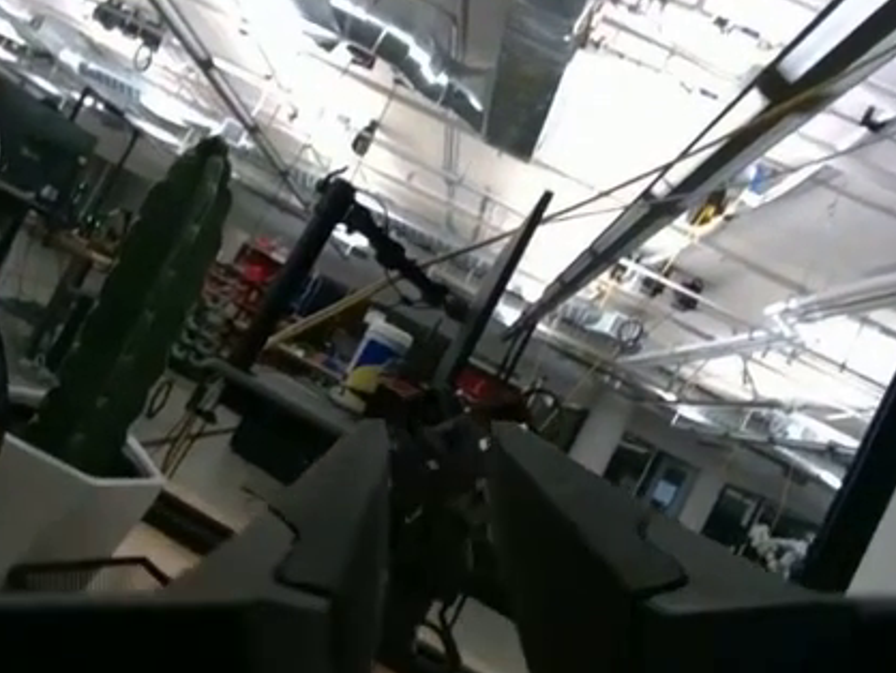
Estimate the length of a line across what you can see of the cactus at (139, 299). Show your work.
True size ≈ 5.9 cm
Endpoints: (103, 281), (183, 322)
Apparent size = sqrt((183 - 103)^2 + (322 - 281)^2) = 90 px
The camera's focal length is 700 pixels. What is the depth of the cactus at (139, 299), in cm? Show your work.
Distance from the camera = focal length * true size / apparent size = 700 * 5.9 / 90 = 45.9 cm
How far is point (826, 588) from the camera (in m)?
0.678
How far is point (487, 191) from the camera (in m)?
4.946
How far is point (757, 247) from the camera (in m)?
4.343
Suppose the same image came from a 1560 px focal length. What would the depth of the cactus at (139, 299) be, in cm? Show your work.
Distance from the camera = focal length * true size / apparent size = 1560 * 5.9 / 90 = 102.3 cm
